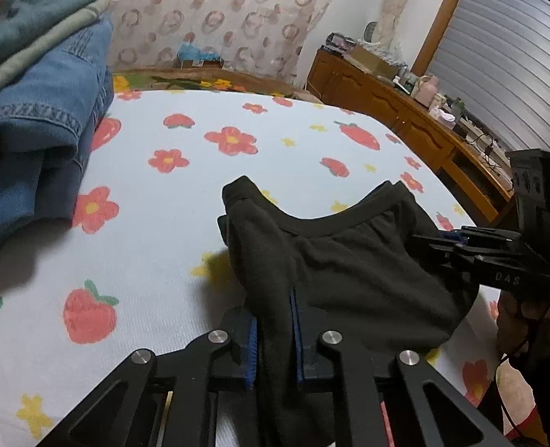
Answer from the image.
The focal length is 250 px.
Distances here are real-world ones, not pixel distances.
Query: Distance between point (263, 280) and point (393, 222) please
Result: 14.7 centimeters
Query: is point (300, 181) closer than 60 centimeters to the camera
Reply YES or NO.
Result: YES
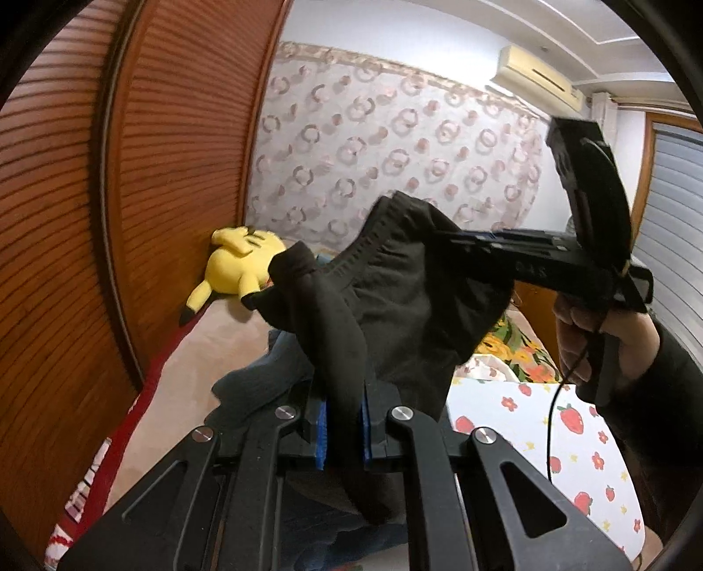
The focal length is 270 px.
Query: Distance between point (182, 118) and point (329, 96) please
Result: 159.2 centimeters
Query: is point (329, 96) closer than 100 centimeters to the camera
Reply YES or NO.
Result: NO
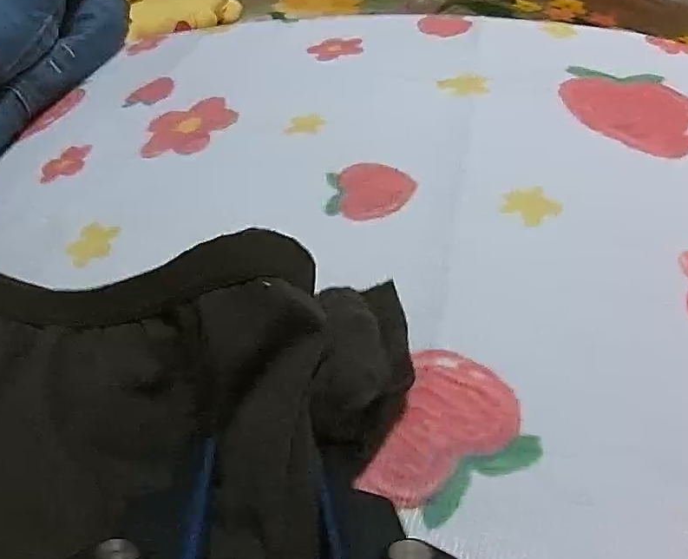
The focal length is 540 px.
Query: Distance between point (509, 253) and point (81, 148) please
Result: 23.8 centimeters
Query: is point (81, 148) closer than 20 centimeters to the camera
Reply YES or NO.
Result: NO
